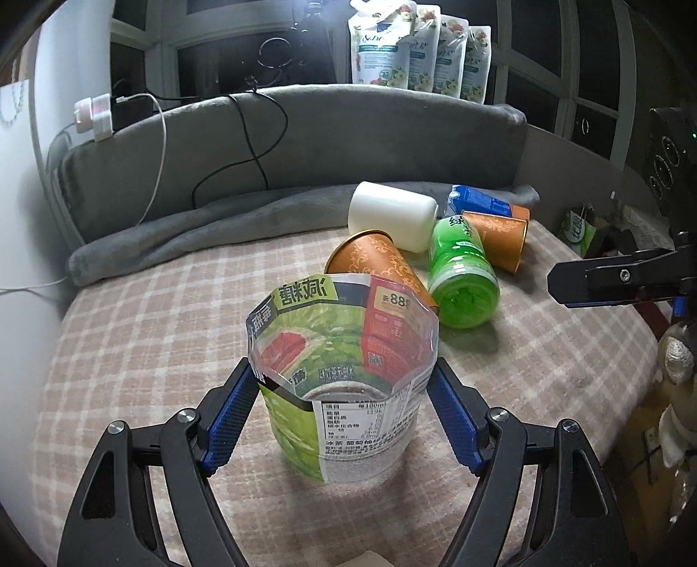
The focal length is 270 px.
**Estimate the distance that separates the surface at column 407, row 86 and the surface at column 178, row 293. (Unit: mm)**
521mm

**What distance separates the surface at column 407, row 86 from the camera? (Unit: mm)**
397mm

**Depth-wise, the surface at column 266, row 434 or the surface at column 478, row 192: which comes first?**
The surface at column 266, row 434

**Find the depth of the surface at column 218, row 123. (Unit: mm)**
267mm

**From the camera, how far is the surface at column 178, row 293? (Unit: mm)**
263mm

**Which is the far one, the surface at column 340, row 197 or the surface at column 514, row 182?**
The surface at column 514, row 182

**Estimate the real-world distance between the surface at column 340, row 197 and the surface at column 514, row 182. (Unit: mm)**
388mm

